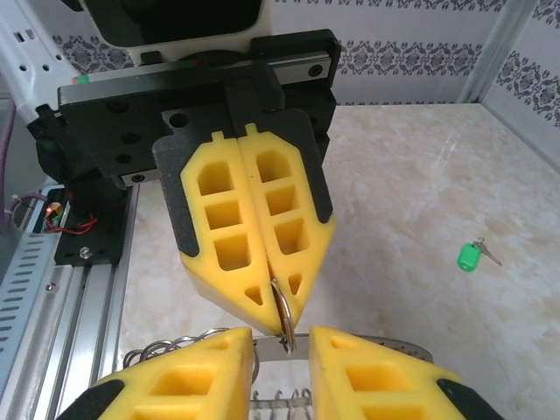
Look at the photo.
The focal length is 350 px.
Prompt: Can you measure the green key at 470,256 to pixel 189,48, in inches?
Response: 17.4 inches

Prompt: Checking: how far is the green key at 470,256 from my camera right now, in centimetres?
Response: 44.6 centimetres or so.

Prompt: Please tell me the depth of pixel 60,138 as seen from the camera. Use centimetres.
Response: Depth: 34.1 centimetres.

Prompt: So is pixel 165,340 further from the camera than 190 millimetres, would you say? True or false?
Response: true

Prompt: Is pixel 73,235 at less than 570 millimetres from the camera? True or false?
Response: true

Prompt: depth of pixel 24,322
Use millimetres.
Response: It's about 342 millimetres away.

